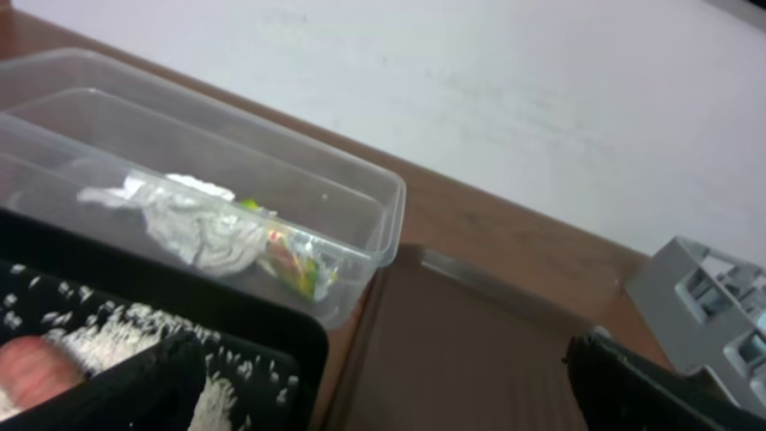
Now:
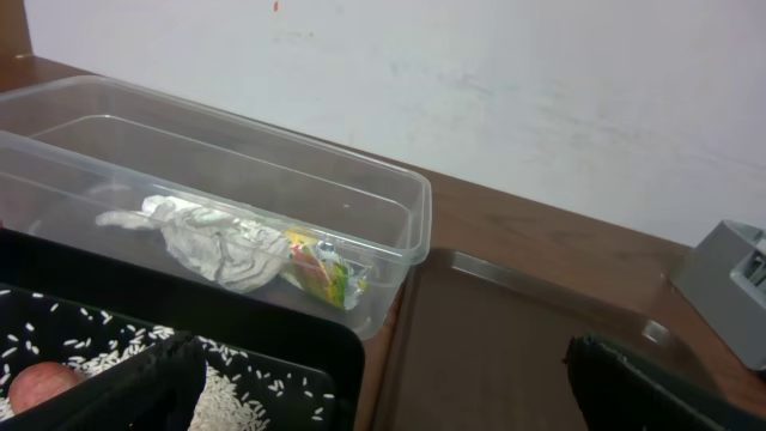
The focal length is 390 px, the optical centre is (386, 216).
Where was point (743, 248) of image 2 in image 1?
[689, 264]
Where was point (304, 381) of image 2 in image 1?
[272, 363]
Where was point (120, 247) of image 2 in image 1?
[101, 226]
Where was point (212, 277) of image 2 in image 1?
[190, 260]
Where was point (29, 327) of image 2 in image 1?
[10, 299]
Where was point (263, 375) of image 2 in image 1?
[234, 356]
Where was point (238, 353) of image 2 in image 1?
[212, 334]
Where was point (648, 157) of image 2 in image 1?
[617, 169]
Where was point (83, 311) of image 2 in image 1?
[63, 286]
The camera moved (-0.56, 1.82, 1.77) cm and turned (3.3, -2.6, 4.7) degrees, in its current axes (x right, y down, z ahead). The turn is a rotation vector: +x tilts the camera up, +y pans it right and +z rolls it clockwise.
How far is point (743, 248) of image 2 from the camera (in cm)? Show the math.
In image 1: (689, 264)
Lens distortion: small
With the camera's turn undone = (689, 264) rotated by (-3.3, 2.6, -4.7) degrees = (725, 262)
Shift in x = 725 − 743 = -18 px
Pixels from centre = 725 − 386 = 339 px
Depth = (focal length × move right − pixels from centre × move ahead) ÷ shift = (390 × (-0.56) − 339 × 1.77) ÷ (-18) = (-218.4 − 600.03) ÷ (-18) = -818.43 ÷ (-18) = 45.5 cm
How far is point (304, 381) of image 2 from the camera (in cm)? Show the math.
In image 1: (272, 363)
Lens distortion: small
With the camera's turn undone = (272, 363) rotated by (-3.3, 2.6, -4.7) degrees = (302, 396)
Shift in y = 396 − 381 = 15 px
Pixels from centre = 396 − 216 = 180 px
Depth = (focal length × move down − pixels from centre × move ahead) ÷ shift = (390 × 1.82 − 180 × 1.77) ÷ 15 = (709.8 − 318.6) ÷ 15 = 391.2 ÷ 15 = 26.1 cm
